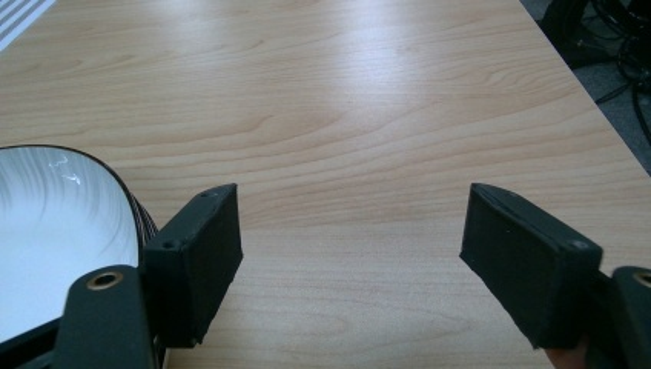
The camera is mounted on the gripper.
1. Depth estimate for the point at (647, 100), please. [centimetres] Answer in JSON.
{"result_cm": 100.5}
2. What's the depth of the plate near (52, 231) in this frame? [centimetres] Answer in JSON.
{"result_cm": 15.2}
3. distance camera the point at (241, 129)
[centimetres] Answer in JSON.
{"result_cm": 21.7}
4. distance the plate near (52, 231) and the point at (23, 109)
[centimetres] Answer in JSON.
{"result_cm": 17.5}
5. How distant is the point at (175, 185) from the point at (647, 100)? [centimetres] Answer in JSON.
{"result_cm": 135.9}
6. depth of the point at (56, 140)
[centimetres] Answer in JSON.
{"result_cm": 23.3}
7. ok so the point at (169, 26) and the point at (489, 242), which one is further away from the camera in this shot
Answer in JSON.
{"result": "point at (169, 26)"}
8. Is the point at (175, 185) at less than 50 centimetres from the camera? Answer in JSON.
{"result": true}
